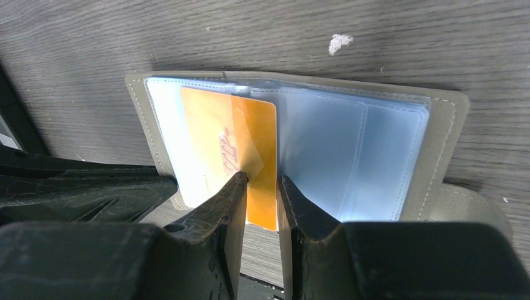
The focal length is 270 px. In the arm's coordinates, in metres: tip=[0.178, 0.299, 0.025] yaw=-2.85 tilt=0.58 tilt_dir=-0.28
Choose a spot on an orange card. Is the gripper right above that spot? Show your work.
Orange card: pixel (259, 178)
Spot straight below the gripper: (261, 181)
Gap right in the image ≈ 0.000 m
Gap up in the image ≈ 0.002 m
Image right, in the arm's axes = (cos(yaw), sin(yaw)) = (cos(-2.85), sin(-2.85)) = (-0.958, -0.287)
Image up, in the arm's axes = (-sin(yaw), cos(yaw)) = (0.287, -0.958)
Move = gap right · image right + gap up · image up = 0.000 · (-0.958, -0.287) + 0.002 · (0.287, -0.958) = (0.001, -0.002) m
Target = tip + move = (0.178, 0.299) + (0.001, -0.002) = (0.179, 0.297) m
Length of the move = √(0.001² + (-0.002)²) = 0.002 m
Lined up (within 0.02 m)? 0.002 < 0.02, so yes
